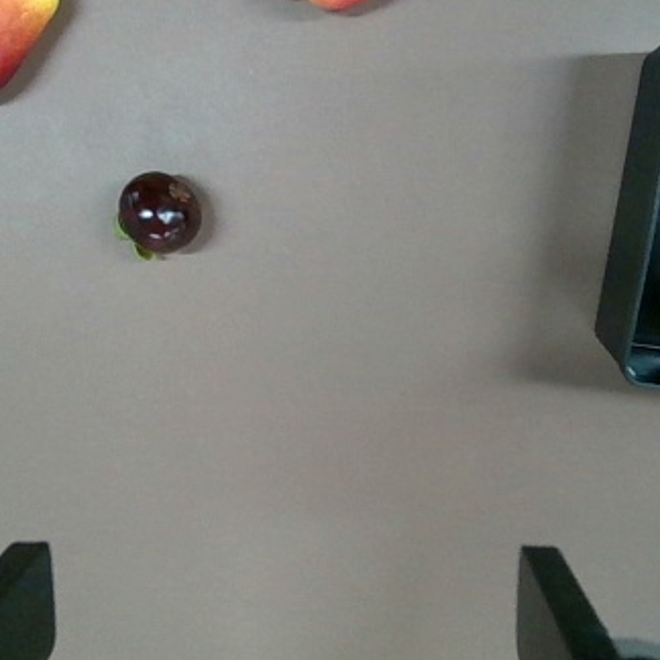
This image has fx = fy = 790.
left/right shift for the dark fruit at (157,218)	left by 4.6 inches
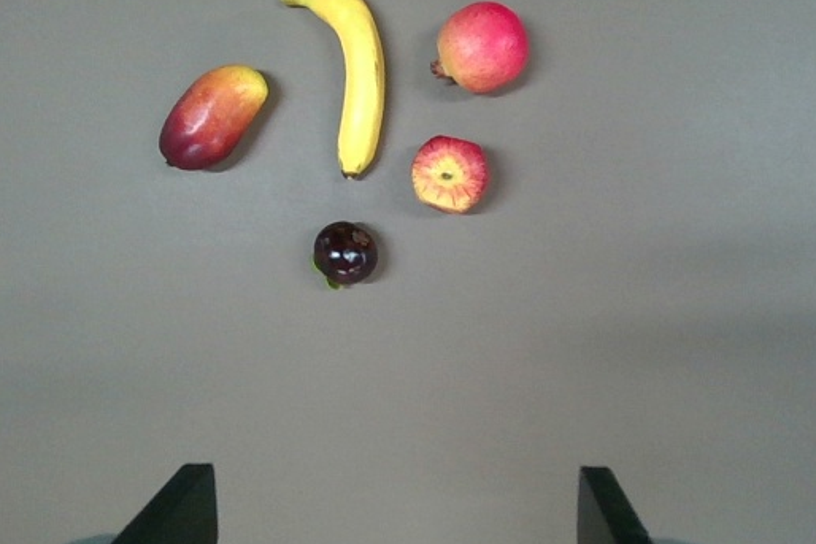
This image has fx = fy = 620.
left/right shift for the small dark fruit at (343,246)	left by 2.9 inches
